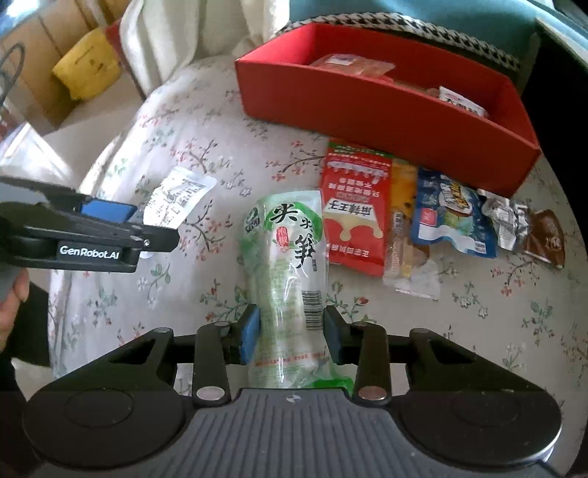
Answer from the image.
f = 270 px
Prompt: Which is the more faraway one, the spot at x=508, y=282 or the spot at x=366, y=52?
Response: spot at x=366, y=52

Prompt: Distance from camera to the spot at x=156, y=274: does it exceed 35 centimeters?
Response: No.

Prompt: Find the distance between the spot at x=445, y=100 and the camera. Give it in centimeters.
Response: 24.5

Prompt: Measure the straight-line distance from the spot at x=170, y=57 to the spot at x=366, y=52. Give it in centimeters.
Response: 34.7

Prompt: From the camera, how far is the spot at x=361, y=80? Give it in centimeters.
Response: 18.2

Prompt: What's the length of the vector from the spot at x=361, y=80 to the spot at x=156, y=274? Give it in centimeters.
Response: 22.8

